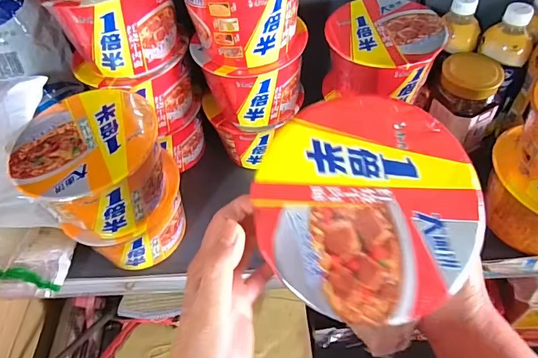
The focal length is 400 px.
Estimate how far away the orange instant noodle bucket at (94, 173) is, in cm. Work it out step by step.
Edge pixels: (8, 165), (162, 165)
Physical span ≈ 16.5 cm
Apparent span = 162 - 8 = 154 px
Distance = focal length × physical span / apparent span = 400 × 16.5 / 154 = 42.9 cm
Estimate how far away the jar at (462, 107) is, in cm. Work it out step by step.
Edge pixels: (496, 61), (466, 150)
Physical span ≈ 12.6 cm
Apparent span = √((496 - 466)² + (150 - 61)²) = 94 px
Distance = focal length × physical span / apparent span = 400 × 12.6 / 94 = 53.6 cm
